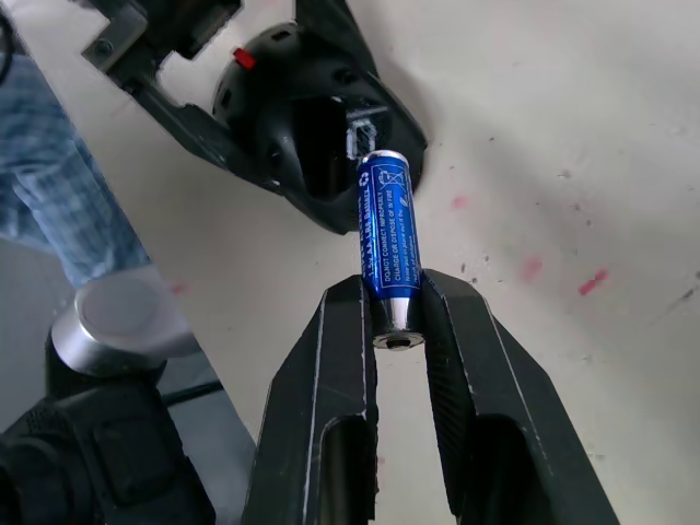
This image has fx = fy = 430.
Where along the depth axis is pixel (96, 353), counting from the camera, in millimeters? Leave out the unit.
352
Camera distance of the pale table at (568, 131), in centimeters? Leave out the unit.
16.3
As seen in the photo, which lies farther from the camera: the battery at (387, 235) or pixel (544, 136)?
pixel (544, 136)
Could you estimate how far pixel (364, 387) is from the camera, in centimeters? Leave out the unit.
6.1
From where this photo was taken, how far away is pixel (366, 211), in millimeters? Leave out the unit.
105
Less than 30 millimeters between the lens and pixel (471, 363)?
no
